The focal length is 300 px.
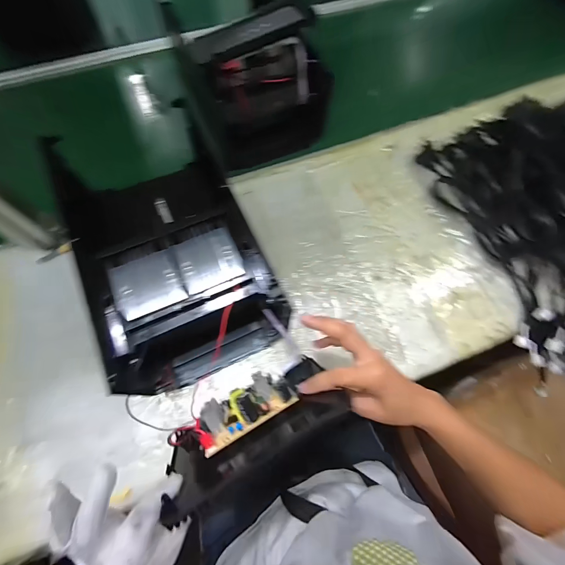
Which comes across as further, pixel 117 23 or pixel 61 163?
pixel 117 23

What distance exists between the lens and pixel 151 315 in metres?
0.342

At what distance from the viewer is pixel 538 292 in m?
0.459

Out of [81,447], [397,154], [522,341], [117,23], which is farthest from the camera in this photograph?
[117,23]

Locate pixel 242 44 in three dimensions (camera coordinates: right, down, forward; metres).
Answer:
(-0.056, -0.334, 0.422)

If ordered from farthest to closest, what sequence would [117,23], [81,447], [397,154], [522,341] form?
1. [117,23]
2. [397,154]
3. [522,341]
4. [81,447]

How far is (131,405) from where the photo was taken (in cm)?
39.8

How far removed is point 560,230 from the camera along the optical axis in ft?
1.402

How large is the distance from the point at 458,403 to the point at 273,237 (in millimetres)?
593

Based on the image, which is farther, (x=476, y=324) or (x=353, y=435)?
(x=353, y=435)

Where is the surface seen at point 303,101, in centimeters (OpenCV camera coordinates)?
(3.7, -32.3, 53.6)

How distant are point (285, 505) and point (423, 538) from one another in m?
0.223

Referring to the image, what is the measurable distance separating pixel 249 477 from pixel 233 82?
0.667 m

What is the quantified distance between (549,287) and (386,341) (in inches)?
10.61

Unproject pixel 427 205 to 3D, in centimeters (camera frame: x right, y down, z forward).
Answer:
(25.1, -13.3, 51.9)

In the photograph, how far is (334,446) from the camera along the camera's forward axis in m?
0.565

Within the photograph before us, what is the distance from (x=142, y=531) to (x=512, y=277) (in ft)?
1.832

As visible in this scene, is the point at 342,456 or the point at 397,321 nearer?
the point at 397,321

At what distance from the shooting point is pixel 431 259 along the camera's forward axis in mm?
481

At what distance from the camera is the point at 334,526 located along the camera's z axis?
329mm

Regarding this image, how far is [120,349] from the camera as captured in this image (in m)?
0.328

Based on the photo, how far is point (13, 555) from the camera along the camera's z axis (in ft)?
1.107

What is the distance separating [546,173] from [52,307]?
29.67 inches
